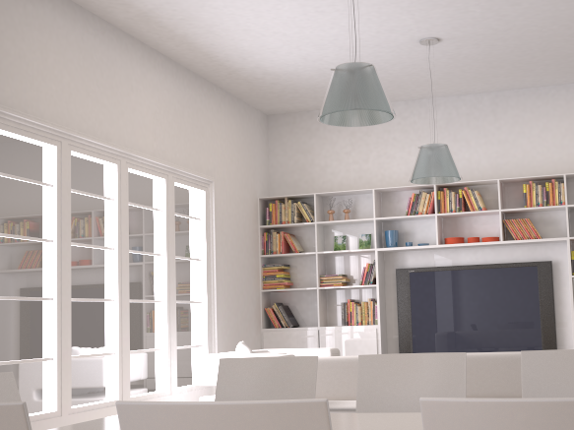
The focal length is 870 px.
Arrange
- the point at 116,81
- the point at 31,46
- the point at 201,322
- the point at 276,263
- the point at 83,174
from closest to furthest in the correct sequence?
the point at 31,46 → the point at 83,174 → the point at 116,81 → the point at 201,322 → the point at 276,263

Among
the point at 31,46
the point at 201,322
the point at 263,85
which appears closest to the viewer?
the point at 31,46

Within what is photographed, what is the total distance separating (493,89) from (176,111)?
3.47m

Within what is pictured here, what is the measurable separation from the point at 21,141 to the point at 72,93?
68 centimetres

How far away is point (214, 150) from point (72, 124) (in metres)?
2.45

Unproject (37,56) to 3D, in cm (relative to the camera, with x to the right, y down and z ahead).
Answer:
(-171, -109, 617)

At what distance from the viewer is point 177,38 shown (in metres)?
7.51

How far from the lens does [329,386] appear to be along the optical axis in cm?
537

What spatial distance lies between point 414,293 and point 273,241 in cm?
168

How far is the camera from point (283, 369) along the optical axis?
3923mm

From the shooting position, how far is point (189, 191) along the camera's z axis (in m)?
8.34

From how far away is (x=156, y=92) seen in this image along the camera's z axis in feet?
25.4

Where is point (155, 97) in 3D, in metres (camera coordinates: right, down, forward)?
(-1.14, -1.02, 7.72)

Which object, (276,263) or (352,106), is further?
(276,263)

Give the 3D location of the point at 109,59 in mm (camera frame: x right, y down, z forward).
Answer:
(-1396, -1230, 7056)

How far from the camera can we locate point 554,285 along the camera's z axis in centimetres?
888

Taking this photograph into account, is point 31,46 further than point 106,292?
No

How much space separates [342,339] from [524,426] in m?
7.80

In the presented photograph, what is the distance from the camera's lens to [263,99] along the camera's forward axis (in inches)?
377

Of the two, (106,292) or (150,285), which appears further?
(150,285)

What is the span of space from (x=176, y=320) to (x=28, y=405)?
7.16ft

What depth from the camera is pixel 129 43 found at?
290 inches

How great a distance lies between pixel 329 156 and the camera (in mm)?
9982
